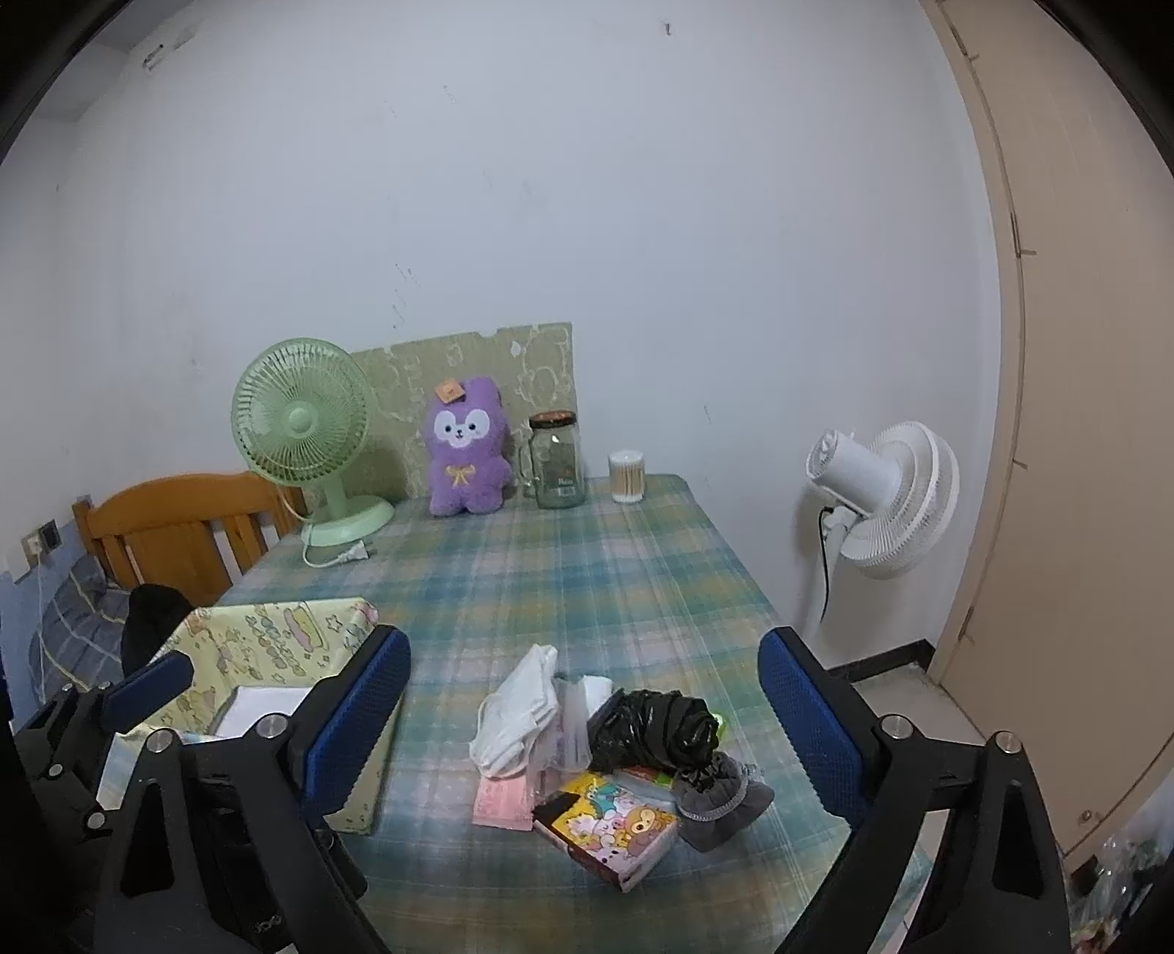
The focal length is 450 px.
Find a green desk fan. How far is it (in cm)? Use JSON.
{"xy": [301, 434], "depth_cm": 53.0}
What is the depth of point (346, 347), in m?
0.685
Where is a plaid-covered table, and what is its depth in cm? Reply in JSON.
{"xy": [588, 573], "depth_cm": 51.8}
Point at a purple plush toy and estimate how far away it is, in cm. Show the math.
Location: (467, 448)
Endpoints: (427, 450), (505, 443)
Span in the image = sqrt((505 - 427)^2 + (450 - 443)^2) = 78 px
Physical span ≈ 12.7 cm
Distance from the camera = focal length * physical span / span in the image = 450 * 12.7 / 78 = 73.3 cm
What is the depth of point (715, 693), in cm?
32.6
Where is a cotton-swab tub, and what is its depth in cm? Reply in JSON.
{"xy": [628, 478], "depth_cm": 68.3}
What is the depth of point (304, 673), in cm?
32.0
